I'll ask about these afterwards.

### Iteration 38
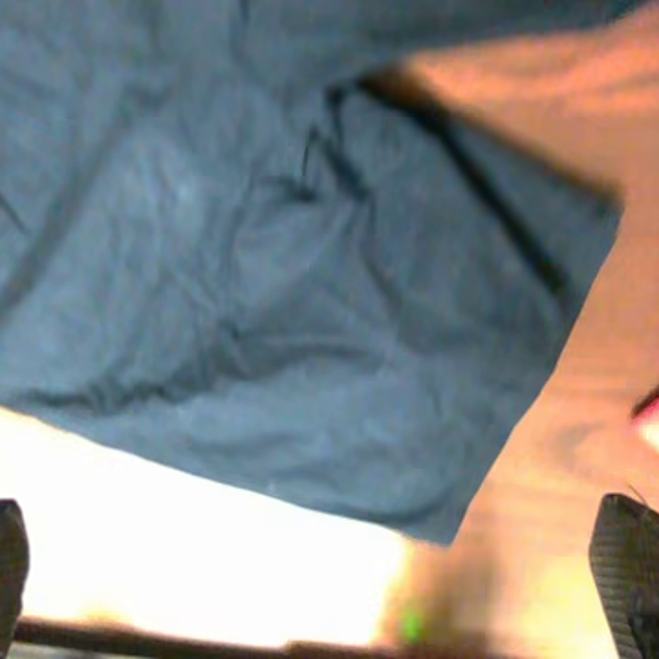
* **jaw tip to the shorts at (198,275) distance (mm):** 287

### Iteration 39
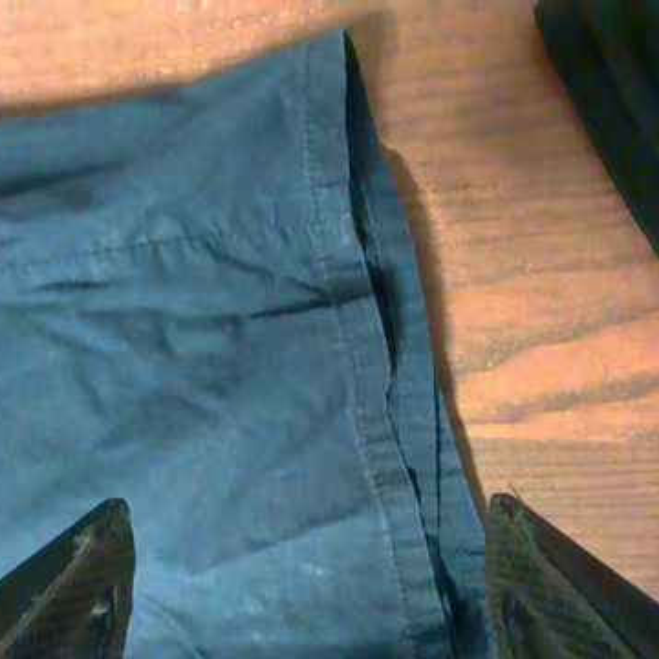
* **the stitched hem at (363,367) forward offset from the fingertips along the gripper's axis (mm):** 125
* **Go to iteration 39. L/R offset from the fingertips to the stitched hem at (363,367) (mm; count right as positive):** 22
